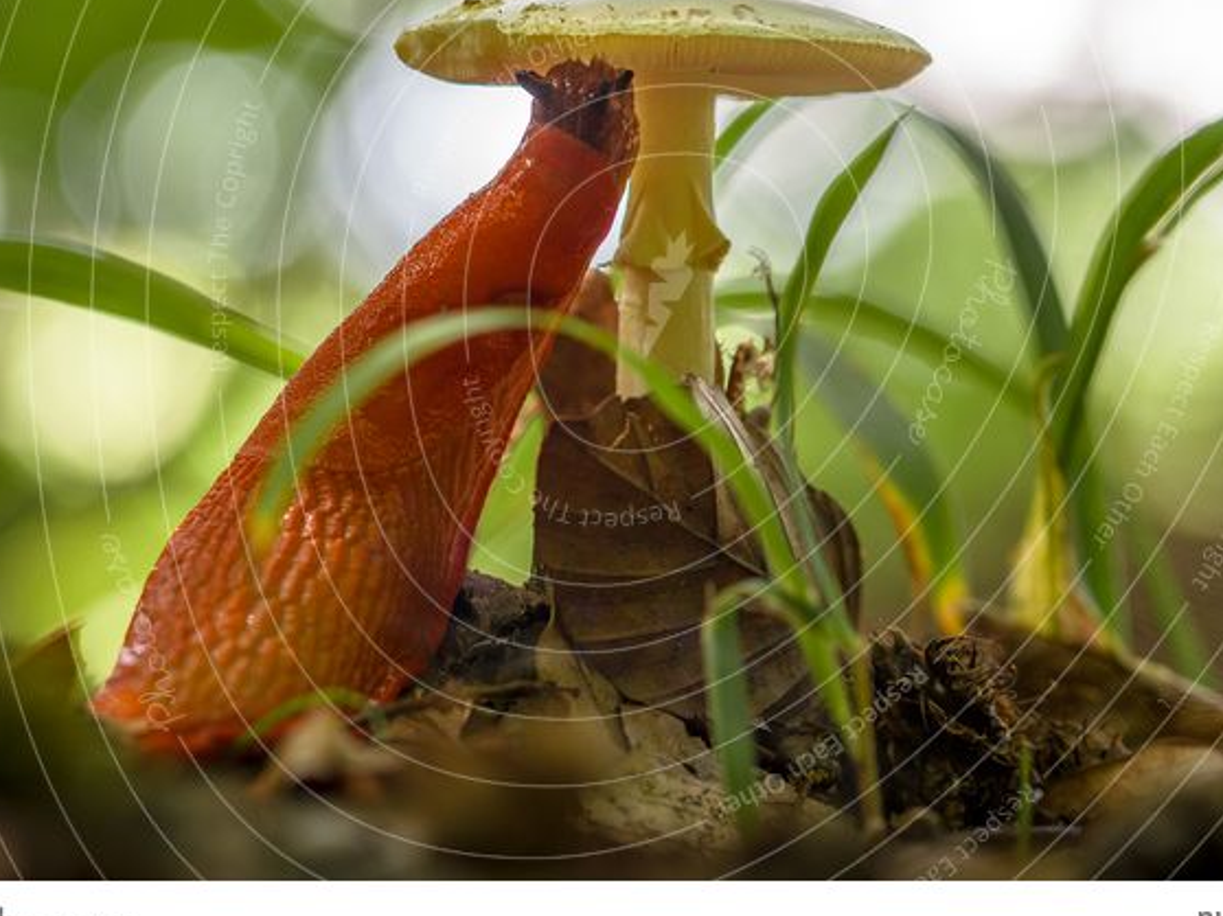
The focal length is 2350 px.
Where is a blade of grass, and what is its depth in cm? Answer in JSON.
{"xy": [1044, 340], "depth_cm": 29.2}
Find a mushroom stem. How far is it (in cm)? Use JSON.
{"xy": [669, 235], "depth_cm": 28.5}
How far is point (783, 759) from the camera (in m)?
0.270
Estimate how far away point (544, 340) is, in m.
0.272
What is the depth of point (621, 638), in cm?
26.8
